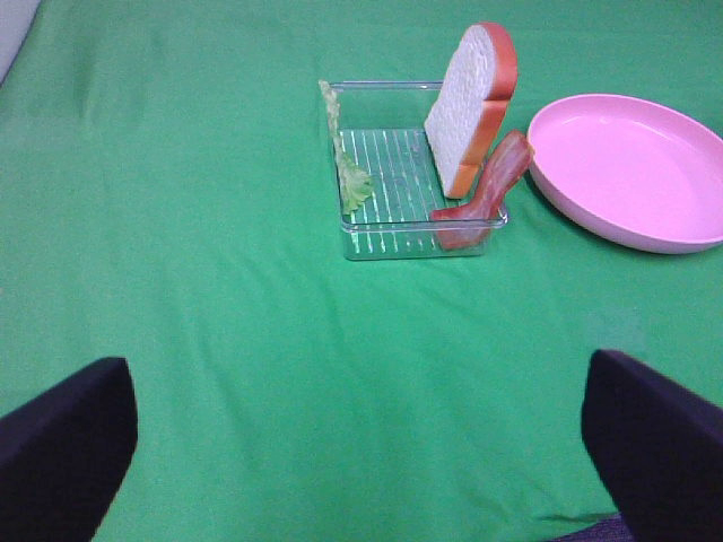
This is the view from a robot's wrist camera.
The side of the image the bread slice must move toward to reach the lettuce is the left.
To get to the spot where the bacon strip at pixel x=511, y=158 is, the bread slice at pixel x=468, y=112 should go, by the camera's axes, 0.028 m right, 0.044 m down and 0.030 m back.
